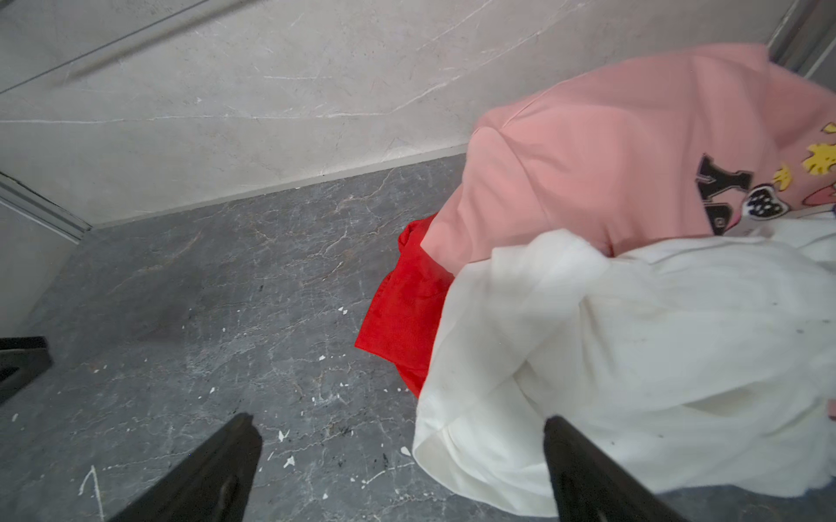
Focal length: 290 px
Question: Pretend the robot grabs the cloth at [402, 316] and brings it to the white garment at [633, 338]. Does the gripper carry it left or right in the frame?
Answer: right

Question: The white garment at [633, 338] is the target. Does the cloth at [402, 316] need to go farther from the camera or closer to it to reach it? Answer with one word.
Answer: closer

Question: To reach the pink garment at [588, 158], which way would the cloth at [402, 316] need to slide across the image, right or left?
Answer: right

Question: Toward the pink garment at [588, 158] in the image: is the cloth at [402, 316] moved up or down?
Answer: up

